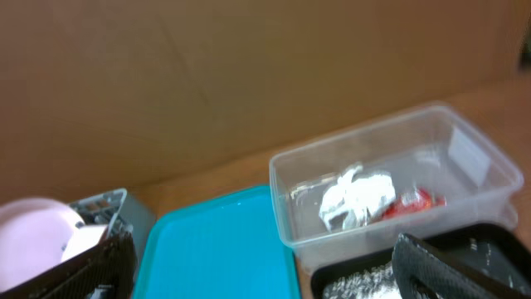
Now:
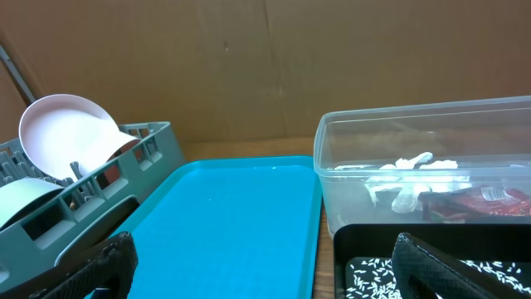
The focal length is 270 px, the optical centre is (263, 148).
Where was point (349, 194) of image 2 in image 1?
[312, 250]
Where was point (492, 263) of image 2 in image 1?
hidden
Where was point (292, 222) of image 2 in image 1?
[272, 263]
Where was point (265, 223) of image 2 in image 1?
[251, 270]
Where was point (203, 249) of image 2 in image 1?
out of view
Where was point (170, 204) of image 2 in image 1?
[162, 273]
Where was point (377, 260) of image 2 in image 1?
[343, 283]
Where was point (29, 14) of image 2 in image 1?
out of view
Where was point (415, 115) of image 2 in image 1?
[343, 141]
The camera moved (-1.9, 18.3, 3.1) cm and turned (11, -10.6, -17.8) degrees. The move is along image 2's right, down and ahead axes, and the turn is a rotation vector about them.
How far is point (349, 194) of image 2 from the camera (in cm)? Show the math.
Match in image 1: (312, 250)
Lens distortion: small
With the camera's turn undone = (312, 250) rotated by (-11, 10.6, 17.8) degrees = (325, 341)
Shift in y = 341 - 194 = 147 px
Pixels from centre = 341 - 148 = 193 px
Depth = (focal length · move down - pixels from centre · move ahead) / shift = (270 · 18.3 - 193 · 3.1) / 147 = (4941 - 598.3) / 147 = 4342.7 / 147 = 29.5 cm
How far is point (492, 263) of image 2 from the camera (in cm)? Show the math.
Match in image 1: hidden, so can't triangulate
Depth ≈ 26.9 cm
